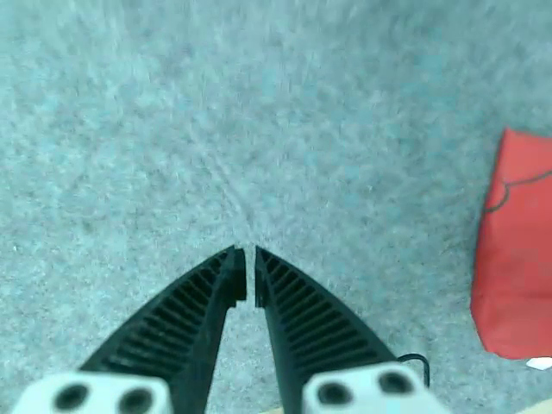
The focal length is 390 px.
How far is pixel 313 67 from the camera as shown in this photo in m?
0.24

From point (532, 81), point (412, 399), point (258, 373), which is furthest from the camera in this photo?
point (258, 373)

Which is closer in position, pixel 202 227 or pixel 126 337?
pixel 126 337

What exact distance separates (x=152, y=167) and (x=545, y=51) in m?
0.25

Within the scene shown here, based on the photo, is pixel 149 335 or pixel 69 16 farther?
pixel 69 16

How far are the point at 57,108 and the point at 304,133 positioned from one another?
0.17m

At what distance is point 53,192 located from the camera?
0.28 metres

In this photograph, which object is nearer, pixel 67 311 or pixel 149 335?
pixel 149 335

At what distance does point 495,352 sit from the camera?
238 mm

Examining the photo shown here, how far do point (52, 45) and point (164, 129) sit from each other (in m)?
0.09

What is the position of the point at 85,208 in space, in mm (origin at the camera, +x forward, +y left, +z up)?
(275, 129, -4)

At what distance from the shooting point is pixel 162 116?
257 mm

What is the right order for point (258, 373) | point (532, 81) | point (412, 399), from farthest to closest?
point (258, 373) → point (532, 81) → point (412, 399)

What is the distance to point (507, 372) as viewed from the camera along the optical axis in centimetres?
26.4

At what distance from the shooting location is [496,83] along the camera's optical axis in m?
0.23

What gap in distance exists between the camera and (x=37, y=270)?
0.939ft

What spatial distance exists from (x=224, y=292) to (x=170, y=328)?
2.6cm

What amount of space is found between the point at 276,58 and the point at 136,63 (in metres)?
0.09

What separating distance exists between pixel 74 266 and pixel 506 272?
0.29 meters

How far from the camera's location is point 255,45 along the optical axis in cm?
24.4

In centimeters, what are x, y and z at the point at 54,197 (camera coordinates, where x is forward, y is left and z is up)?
(27.5, 15.1, 0.4)

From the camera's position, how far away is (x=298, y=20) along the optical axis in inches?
9.43

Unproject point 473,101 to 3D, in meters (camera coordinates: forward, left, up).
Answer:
(0.238, -0.123, 0.061)
